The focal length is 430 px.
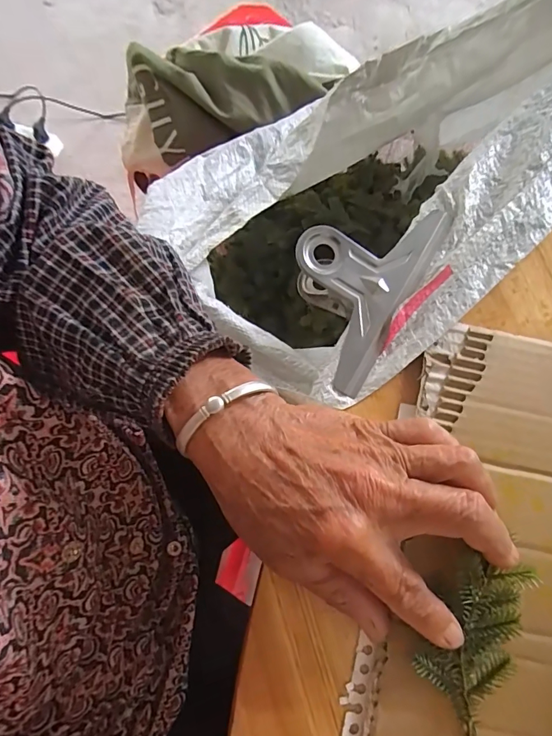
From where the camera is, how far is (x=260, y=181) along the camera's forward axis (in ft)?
1.33

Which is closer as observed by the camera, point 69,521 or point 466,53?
point 69,521

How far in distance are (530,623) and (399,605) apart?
0.249 feet

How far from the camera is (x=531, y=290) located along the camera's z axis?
0.24 metres

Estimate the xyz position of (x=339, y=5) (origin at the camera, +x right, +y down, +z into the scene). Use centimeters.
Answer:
(19.8, -100.1, 130.6)

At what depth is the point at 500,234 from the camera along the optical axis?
0.801 ft

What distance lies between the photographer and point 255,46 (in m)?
0.62

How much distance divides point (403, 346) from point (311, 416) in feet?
0.23

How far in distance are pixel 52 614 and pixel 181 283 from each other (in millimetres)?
213

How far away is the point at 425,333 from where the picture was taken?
0.769 ft

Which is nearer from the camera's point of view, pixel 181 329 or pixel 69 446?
pixel 181 329

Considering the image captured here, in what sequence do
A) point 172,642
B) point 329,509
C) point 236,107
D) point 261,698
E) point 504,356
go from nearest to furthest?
1. point 329,509
2. point 261,698
3. point 504,356
4. point 172,642
5. point 236,107

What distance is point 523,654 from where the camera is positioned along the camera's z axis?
180mm

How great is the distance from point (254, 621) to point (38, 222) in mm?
234

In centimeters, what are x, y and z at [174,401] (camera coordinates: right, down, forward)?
(-4.5, 1.8, 20.9)

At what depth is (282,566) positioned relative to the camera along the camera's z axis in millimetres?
189

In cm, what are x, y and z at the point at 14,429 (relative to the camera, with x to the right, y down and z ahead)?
(-13.9, 3.6, 25.4)

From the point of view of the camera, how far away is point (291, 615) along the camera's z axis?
0.664 feet

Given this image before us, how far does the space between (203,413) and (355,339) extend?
9.5 centimetres

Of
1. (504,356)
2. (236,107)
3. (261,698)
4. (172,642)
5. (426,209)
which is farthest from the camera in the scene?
(236,107)

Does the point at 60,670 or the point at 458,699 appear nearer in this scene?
the point at 458,699

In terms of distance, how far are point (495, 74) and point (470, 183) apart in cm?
19.5

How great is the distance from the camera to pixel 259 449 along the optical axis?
0.19 meters
